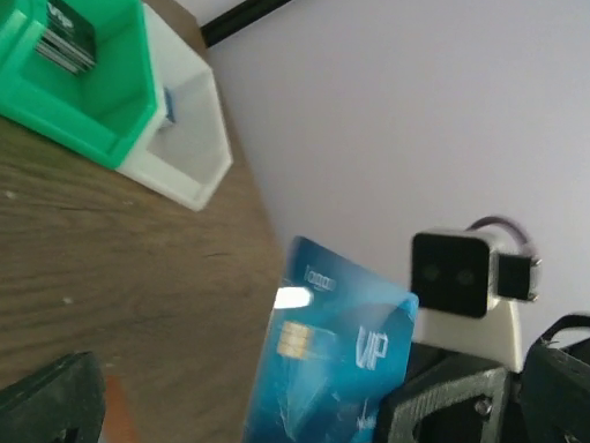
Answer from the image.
**20 inches — is the spot at pixel [283, 102] closer than that to the camera? True or false?**
false

**From the camera's point of view, which is nearer: the spot at pixel [274, 420] or the spot at pixel [506, 275]?**
the spot at pixel [274, 420]

**Give the range difference of the spot at pixel [255, 46] relative to the blue card at [334, 359].**
about 28.0 inches

**How far does the spot at pixel [267, 227] lie from the point of view of this shot?**
about 29.0 inches

**how far between the spot at pixel [506, 275] and the blue card at [334, 359]**
about 5.1 inches

**Would you say the spot at pixel [364, 369] or the spot at pixel [494, 196] is farther from the camera?**
the spot at pixel [494, 196]

